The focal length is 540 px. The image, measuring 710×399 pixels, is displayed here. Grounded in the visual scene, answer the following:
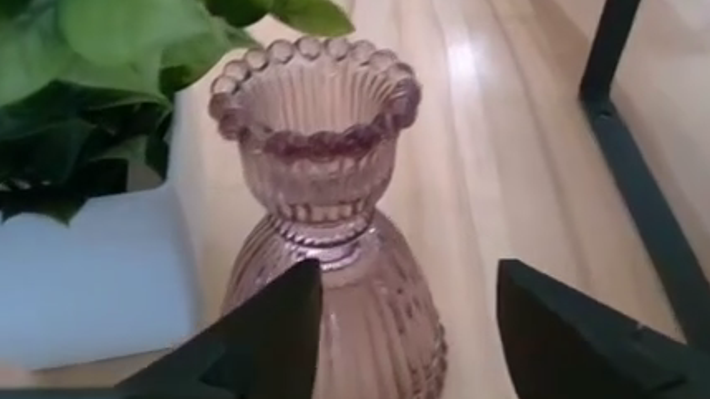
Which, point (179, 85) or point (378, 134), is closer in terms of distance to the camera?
point (378, 134)

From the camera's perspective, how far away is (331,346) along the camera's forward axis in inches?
4.69

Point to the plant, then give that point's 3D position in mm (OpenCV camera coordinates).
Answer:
(27, 272), at (-73, 16, 120)

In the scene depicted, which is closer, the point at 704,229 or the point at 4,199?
the point at 4,199

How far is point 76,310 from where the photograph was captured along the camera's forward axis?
0.459ft

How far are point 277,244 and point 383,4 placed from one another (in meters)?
0.264

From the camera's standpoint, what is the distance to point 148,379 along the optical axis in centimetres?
6.0

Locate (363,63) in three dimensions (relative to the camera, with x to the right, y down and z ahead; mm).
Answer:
(2, -28, 111)

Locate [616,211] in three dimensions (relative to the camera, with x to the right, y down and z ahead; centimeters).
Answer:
(10.2, 0.4, 20.6)

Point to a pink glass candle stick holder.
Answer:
[325,206]

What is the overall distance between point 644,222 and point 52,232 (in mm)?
191

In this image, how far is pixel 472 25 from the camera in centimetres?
32.2

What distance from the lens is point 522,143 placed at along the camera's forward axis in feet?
0.781

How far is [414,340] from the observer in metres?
0.132

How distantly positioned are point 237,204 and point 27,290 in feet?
0.301

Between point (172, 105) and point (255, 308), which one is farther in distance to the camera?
point (172, 105)

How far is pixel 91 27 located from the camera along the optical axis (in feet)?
0.182

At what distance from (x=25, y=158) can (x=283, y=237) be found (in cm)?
5.1

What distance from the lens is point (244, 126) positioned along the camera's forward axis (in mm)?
94
